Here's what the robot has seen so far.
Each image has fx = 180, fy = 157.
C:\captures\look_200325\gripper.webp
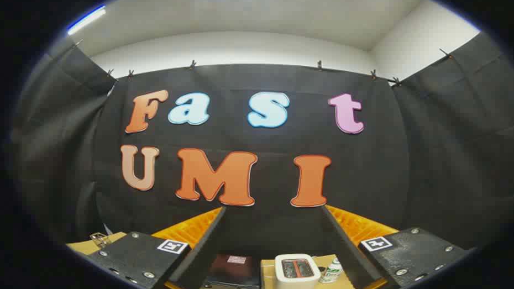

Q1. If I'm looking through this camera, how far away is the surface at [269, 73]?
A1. 30.9in

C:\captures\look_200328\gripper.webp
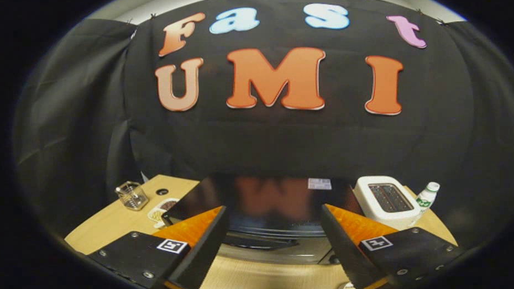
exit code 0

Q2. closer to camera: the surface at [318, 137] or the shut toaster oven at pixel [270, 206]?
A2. the shut toaster oven at pixel [270, 206]

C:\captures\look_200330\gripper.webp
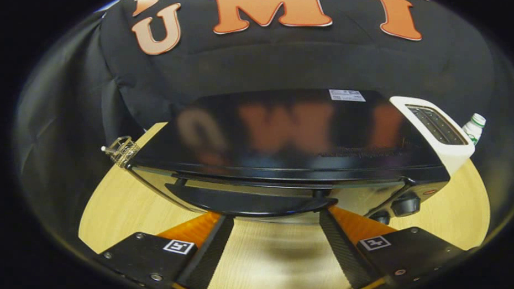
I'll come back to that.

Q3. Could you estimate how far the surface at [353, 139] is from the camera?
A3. 6.9in

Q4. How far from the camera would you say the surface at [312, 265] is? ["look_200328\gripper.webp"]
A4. 11.8in

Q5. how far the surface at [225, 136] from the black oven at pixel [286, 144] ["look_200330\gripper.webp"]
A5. 3.0in

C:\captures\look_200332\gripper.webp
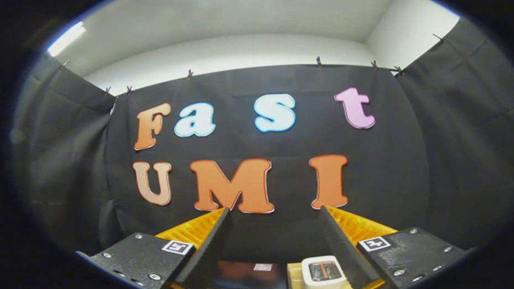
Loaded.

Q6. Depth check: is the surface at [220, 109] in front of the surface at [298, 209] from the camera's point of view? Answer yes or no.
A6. no

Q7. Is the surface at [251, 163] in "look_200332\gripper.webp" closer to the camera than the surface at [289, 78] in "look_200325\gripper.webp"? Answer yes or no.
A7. yes

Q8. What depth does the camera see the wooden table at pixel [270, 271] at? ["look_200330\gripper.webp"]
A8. 8.4in

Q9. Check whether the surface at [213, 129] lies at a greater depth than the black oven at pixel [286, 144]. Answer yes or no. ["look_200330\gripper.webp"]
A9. yes

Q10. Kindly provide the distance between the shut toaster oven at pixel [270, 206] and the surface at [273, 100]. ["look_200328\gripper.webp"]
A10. 15.1in

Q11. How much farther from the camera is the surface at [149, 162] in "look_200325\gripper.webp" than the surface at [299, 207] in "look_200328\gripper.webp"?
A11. 15.8in

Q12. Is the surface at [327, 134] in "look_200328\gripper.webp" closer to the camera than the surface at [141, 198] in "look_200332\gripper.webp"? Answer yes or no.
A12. yes

